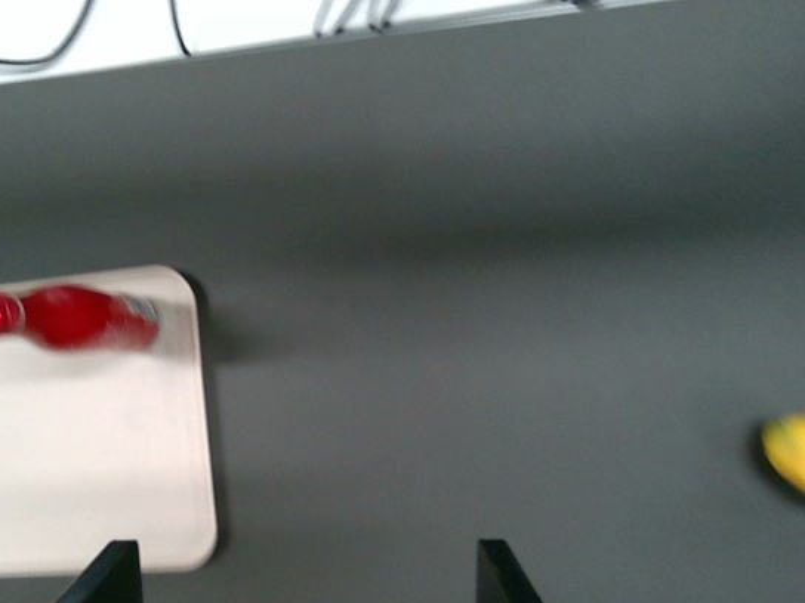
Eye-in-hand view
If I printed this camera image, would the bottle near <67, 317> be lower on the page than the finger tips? No.
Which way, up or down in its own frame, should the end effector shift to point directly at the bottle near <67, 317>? Up.
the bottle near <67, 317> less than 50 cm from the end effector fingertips Yes.
